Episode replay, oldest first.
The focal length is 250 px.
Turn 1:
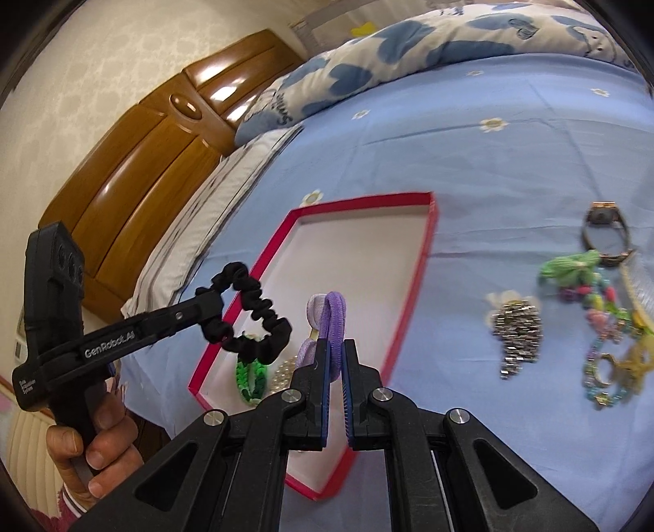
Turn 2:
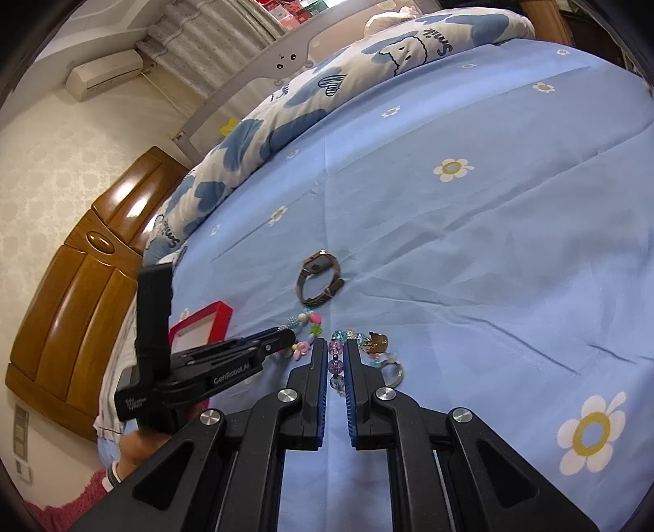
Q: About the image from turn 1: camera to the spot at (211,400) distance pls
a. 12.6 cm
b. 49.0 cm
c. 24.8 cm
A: c. 24.8 cm
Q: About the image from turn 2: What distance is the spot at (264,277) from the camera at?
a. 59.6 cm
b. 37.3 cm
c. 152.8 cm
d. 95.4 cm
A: b. 37.3 cm
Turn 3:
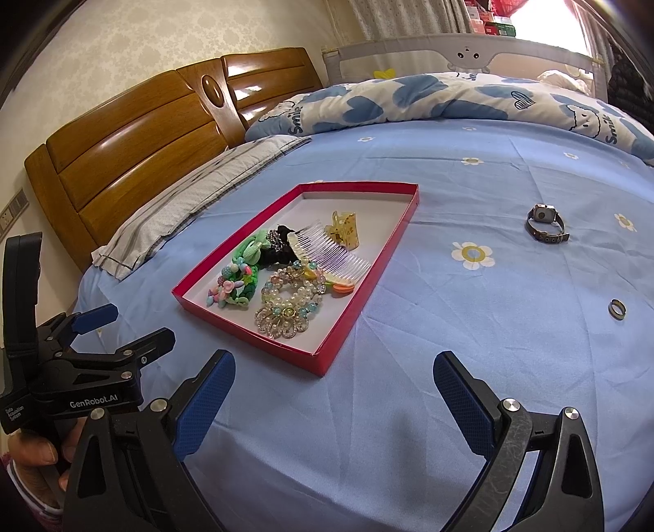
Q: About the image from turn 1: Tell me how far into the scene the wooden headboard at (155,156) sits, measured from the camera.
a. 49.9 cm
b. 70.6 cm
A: b. 70.6 cm
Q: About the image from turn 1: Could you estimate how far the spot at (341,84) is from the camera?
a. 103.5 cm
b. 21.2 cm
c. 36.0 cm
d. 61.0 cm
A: d. 61.0 cm
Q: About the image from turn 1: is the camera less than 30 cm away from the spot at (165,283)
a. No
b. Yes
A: a. No
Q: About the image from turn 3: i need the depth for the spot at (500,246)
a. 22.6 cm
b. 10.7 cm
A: a. 22.6 cm
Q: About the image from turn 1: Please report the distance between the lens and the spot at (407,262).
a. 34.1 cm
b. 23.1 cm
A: b. 23.1 cm
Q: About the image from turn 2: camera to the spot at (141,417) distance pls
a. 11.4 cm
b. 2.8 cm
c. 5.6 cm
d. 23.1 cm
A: a. 11.4 cm
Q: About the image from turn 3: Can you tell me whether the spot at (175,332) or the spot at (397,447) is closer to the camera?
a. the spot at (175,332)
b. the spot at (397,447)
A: b. the spot at (397,447)
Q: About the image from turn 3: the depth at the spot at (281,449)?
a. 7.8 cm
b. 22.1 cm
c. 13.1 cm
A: c. 13.1 cm
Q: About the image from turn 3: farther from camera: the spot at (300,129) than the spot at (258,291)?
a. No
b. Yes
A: b. Yes
